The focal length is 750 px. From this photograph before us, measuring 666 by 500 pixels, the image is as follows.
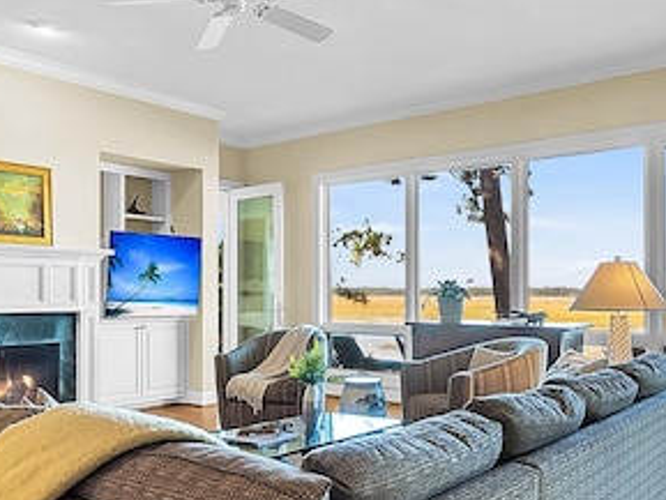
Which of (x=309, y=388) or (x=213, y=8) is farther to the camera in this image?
(x=213, y=8)

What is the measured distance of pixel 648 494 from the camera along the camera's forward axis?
2525mm

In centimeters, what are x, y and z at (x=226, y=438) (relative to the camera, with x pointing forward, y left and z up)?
(338, 49, -87)

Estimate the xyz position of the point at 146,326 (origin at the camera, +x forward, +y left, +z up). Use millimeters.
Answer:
(6726, 1704, -696)

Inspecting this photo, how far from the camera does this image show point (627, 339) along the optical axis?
4032 millimetres

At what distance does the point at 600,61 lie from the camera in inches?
227

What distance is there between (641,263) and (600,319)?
24.8 inches

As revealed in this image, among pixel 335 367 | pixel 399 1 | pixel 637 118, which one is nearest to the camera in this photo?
pixel 399 1

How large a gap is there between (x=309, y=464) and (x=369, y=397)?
280 cm

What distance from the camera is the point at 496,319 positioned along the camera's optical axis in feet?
21.7

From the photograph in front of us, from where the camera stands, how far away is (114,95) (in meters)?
6.24

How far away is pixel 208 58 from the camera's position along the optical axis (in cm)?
562

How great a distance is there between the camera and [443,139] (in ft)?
22.9

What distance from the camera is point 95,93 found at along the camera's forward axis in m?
6.09

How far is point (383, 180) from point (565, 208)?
6.21 ft

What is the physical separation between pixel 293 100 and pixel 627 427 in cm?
508

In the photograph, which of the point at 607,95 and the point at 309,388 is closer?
the point at 309,388

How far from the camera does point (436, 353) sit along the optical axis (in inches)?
228

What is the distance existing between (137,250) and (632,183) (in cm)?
412

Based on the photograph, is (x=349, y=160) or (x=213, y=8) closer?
(x=213, y=8)

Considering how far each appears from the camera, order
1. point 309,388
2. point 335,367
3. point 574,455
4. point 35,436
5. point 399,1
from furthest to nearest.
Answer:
point 335,367 → point 399,1 → point 309,388 → point 574,455 → point 35,436

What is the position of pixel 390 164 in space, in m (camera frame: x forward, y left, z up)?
(7.37, -0.55, 0.82)

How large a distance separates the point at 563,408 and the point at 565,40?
12.7 feet
